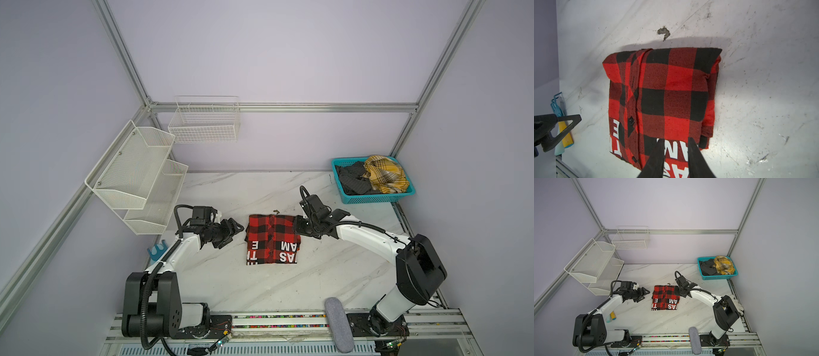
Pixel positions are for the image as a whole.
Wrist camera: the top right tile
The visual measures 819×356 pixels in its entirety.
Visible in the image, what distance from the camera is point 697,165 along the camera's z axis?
6.3cm

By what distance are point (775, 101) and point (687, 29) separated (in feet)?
0.57

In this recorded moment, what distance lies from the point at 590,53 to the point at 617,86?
0.20 meters

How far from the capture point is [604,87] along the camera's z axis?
295 mm

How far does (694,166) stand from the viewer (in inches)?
2.48

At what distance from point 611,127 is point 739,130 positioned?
0.26m

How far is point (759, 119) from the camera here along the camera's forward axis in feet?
0.48

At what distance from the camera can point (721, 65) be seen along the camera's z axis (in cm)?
16.5

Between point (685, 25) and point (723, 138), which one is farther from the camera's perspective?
point (685, 25)

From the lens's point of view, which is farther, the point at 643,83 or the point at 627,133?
the point at 627,133

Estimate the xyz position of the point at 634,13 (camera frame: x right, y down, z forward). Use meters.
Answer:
(-0.096, -0.163, 0.239)

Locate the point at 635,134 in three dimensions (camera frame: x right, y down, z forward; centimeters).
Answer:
(-7.0, 8.0, 17.9)

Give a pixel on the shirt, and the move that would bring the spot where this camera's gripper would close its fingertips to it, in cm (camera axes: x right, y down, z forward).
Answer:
(661,95), offset (-2.0, -3.7, 6.7)

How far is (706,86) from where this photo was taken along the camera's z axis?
0.14m

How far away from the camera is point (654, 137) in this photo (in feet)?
0.56

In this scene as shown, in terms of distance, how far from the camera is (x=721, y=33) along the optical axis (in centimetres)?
16.4

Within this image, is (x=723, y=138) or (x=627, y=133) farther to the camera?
(x=627, y=133)

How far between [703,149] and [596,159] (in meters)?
0.36
